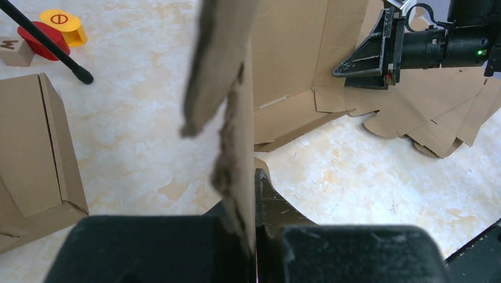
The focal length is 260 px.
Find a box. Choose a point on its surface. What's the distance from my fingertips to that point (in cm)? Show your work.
Where the fingertips would meet: at (254, 174), depth ≈ 14.9 cm
Box: at (42, 197), depth ≈ 25.2 cm
Ahead = object depth - fingertip depth = 25.2 - 14.9 = 10.3 cm
Right of the fingertips ≈ -21.2 cm
Down from the fingertips ≈ 3.6 cm
Distance = sqrt(ahead^2 + right^2 + down^2) = sqrt(10.3^2 + (-21.2)^2 + 3.6^2) = 23.8 cm
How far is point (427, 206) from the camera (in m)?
0.41
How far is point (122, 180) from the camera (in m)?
0.34
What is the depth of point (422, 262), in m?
0.03
